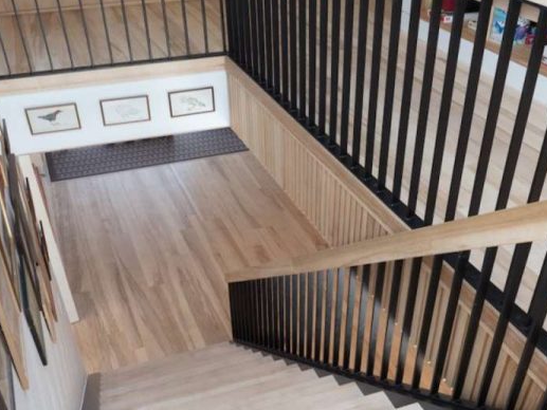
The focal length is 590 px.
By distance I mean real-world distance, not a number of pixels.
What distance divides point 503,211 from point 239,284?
306 cm

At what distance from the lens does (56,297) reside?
399cm

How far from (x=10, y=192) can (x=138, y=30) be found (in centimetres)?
228

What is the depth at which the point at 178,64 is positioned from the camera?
160 inches

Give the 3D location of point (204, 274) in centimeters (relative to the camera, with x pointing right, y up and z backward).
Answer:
(-69, -70, -607)

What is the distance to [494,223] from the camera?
1.30 m

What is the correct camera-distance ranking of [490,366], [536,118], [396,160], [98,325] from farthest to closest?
[98,325] → [536,118] → [396,160] → [490,366]

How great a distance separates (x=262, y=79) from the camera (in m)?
3.64

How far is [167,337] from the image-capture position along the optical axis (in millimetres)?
5361

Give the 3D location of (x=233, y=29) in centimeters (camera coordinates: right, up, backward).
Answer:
(-26, 116, -394)

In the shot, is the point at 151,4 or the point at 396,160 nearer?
the point at 396,160

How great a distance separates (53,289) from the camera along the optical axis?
403 cm

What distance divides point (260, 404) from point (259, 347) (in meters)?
1.60

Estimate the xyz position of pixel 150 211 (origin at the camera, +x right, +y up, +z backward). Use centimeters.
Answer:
(-142, -8, -704)

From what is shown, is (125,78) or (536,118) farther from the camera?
(125,78)

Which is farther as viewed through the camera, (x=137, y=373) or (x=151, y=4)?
(x=151, y=4)

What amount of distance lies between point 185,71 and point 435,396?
2886 millimetres

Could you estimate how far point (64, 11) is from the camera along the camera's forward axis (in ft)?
17.9

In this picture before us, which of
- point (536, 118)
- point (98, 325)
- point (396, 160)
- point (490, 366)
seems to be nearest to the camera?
point (490, 366)

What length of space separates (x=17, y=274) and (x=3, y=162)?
37.9 inches

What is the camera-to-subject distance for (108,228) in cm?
682

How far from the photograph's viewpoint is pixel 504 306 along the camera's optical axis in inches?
64.7

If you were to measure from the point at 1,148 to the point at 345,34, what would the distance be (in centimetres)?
188
